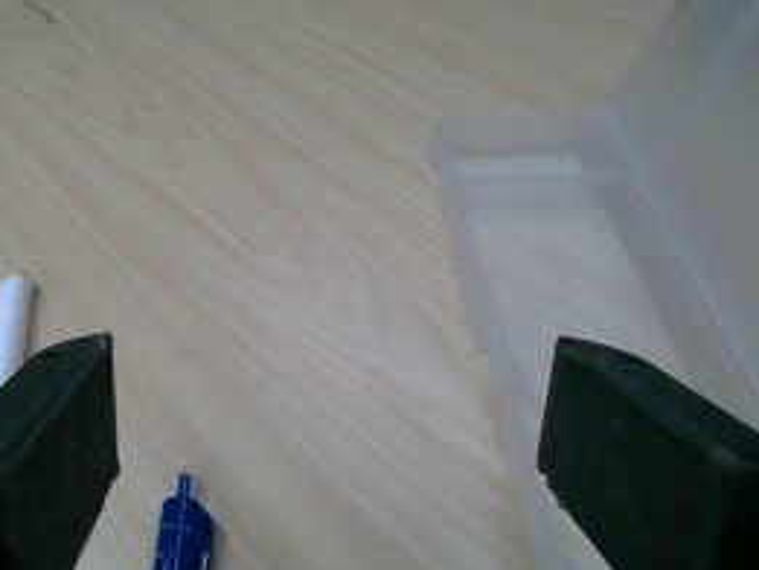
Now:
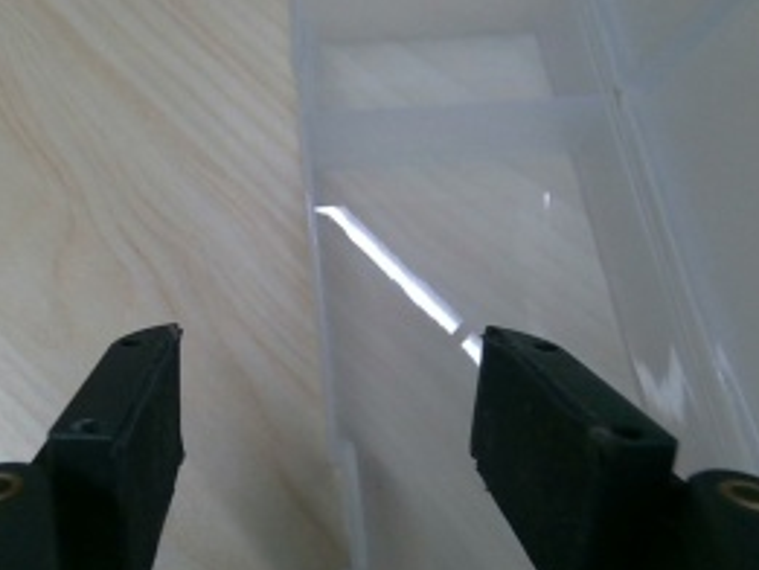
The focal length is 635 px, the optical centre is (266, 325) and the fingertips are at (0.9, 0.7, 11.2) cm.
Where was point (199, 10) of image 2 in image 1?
[372, 139]
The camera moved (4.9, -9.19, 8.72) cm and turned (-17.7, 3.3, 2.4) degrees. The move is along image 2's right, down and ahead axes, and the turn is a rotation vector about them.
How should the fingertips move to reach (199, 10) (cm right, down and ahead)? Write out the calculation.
In image 1: (372, 139)
Lens distortion: small
Corrected for the turn = (372, 139) rotated by (17.7, -3.3, -2.4) degrees = (335, -105)
Shift in x = 335 - 199 = 136 px
Pixels from centre = 335 - 266 = 69 px
Depth = (focal length * move right - pixels from centre * move ahead) / shift = (635 * 4.9 - 69 * 8.72) / 136 = (3111.5 - 601.68) / 136 = 2509.82 / 136 = 18.5 cm
Right of the camera = (x - centre x) * depth / focal length = (199 - 266) * 18.5 / 635 = -2.0 cm
Down from the camera = (y - centre y) * depth / focal length = (10 - 325) * 18.5 / 635 = -9.2 cm
From the fingertips = (right, down, depth) - fingertips = (-2.0, -9.2, 18.5) - (0.9, 0.7, 11.2) = (-2.9, -9.9, 7.3) cm
Would the fingertips close on that exact spot? no
